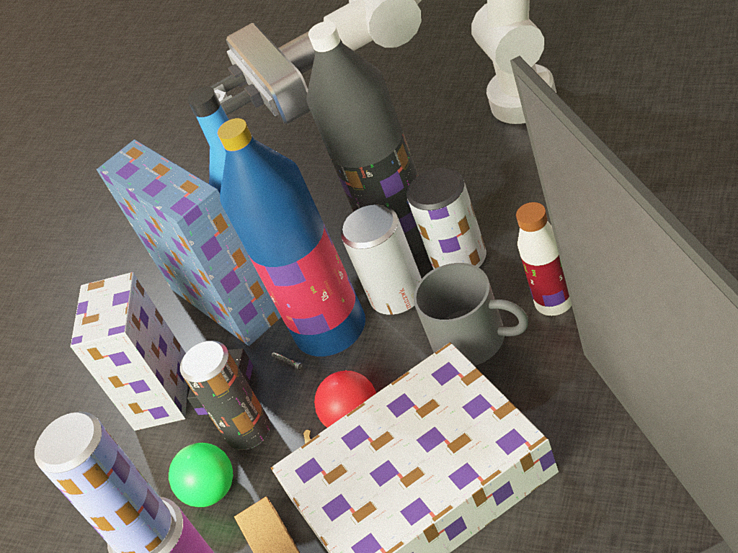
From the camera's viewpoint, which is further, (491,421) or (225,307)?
(225,307)

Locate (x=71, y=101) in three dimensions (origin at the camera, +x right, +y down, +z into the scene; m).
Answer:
(-0.477, -0.281, 1.835)

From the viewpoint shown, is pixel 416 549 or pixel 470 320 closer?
pixel 416 549

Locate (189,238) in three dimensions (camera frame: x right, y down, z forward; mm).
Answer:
(-193, -41, 1228)

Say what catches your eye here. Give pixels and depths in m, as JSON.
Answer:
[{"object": "mug", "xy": [458, 299], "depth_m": 1.280}, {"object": "can", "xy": [102, 483], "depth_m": 0.838}]

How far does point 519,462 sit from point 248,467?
317mm

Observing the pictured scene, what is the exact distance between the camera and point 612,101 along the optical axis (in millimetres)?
1460

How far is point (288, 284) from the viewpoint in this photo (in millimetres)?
1223

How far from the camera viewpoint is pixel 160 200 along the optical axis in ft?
4.07

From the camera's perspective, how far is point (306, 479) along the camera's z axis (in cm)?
113.0

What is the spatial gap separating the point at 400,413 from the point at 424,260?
0.889ft

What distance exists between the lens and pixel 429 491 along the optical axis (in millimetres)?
1079

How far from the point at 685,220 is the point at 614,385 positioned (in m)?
0.36

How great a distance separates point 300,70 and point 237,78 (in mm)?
77

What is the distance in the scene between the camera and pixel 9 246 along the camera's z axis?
5.333ft

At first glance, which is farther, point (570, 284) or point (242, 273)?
point (242, 273)

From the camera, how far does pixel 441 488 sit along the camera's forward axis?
1.08 m

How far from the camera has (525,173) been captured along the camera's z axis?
141.8 cm
